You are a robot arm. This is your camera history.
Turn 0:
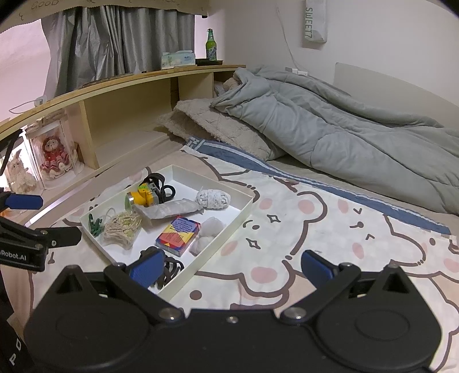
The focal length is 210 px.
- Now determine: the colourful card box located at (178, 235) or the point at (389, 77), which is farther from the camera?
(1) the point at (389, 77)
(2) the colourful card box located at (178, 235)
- 1
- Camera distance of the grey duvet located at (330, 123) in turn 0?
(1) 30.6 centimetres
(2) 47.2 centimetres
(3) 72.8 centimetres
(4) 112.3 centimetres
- 3
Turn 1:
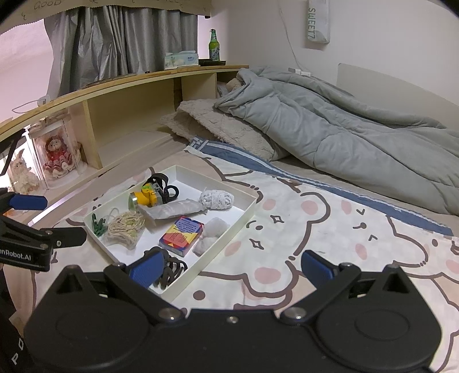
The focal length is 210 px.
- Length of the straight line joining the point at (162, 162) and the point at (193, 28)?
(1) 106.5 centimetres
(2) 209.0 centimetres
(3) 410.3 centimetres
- 1
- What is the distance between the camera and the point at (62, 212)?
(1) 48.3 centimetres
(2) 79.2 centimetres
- 1
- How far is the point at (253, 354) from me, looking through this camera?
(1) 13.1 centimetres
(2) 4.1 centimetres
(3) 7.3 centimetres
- 2
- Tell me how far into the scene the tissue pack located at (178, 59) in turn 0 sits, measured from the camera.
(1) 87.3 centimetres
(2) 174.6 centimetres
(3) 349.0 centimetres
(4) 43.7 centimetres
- 1
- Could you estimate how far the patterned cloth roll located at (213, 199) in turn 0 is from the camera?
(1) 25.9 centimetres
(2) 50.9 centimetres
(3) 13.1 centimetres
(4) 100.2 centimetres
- 2
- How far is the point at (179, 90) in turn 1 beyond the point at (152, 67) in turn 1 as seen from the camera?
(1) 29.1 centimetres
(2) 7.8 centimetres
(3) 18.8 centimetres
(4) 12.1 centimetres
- 3
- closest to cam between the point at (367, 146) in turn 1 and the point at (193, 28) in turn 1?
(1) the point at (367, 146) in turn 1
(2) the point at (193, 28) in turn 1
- 1
